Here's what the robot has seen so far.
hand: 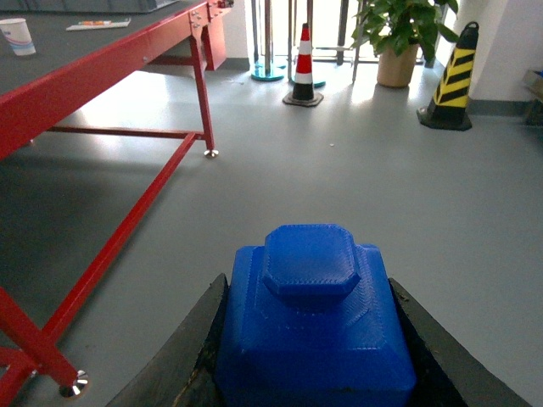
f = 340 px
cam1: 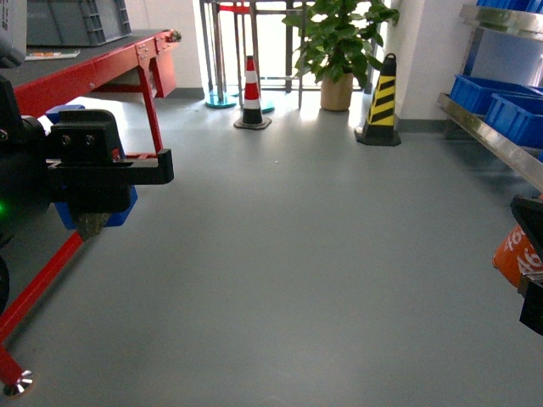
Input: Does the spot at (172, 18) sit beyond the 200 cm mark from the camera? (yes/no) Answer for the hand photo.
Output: no
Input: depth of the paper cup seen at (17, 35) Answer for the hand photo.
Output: Its depth is about 91.0 cm.
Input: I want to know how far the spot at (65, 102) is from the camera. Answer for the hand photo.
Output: It's about 87.3 cm away.
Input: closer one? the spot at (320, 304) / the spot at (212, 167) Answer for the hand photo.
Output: The spot at (320, 304) is in front.
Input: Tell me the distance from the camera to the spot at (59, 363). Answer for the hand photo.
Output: Maybe 94.5 cm.
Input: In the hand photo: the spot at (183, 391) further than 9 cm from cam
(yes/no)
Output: no
